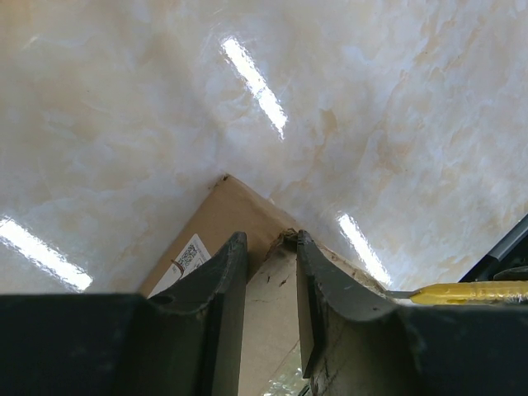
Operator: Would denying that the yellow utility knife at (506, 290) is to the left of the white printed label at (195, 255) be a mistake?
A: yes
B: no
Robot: B
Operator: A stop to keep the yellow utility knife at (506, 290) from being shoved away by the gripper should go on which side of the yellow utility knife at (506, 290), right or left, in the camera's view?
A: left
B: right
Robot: B
